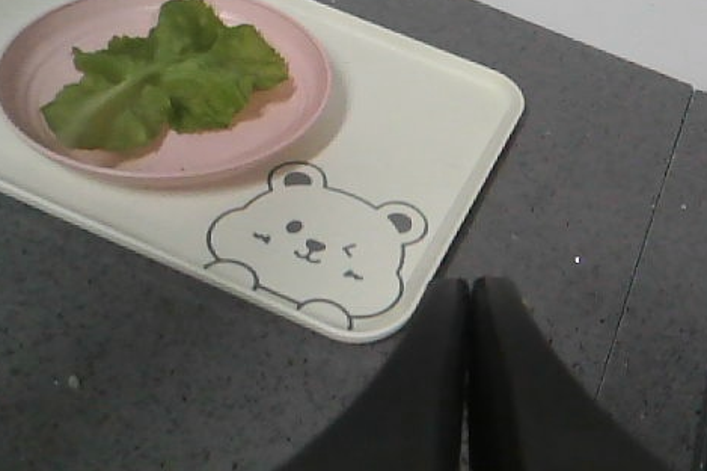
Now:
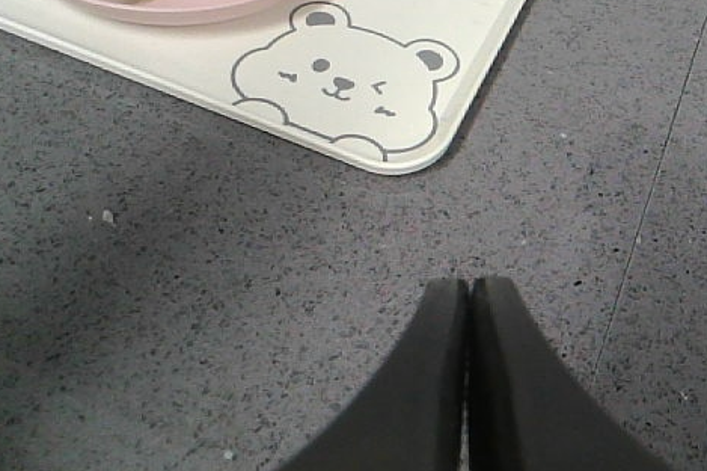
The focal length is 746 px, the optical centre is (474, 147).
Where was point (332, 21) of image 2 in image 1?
[309, 182]
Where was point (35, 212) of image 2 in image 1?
[2, 375]
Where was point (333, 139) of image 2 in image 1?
[301, 304]
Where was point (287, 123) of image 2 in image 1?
[256, 286]
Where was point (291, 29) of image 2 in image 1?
[269, 189]
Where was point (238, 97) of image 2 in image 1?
[212, 258]
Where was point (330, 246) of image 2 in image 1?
[291, 417]
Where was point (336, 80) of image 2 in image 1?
[308, 242]
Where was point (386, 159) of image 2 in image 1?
[351, 326]
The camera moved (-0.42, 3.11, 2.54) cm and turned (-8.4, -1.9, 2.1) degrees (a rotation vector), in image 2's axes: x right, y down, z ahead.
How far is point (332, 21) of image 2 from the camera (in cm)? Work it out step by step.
Same point in image 1: (309, 182)
Lens distortion: small
With the camera's turn undone = (309, 182) rotated by (8.4, 1.9, -2.1) degrees = (334, 78)
Disparity in y = 78 - 21 = 57 px
Pixels from centre = 78 - 147 = -69 px
Depth = (focal length * move down - pixels from centre * move ahead) / disparity = (746 * 3.11 - (-69) * 2.54) / 57 = (2320.06 - (-175.26)) / 57 = 2495.32 / 57 = 43.8 cm
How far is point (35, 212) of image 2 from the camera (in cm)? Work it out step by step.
Same point in image 1: (2, 375)
Lens distortion: small
With the camera's turn undone = (2, 375) rotated by (8.4, 1.9, -2.1) degrees = (57, 272)
Disparity in y = 272 - 212 = 60 px
Pixels from centre = 272 - 147 = 125 px
Depth = (focal length * move down - pixels from centre * move ahead) / disparity = (746 * 3.11 - 125 * 2.54) / 60 = (2320.06 - 317.5) / 60 = 2002.56 / 60 = 33.4 cm
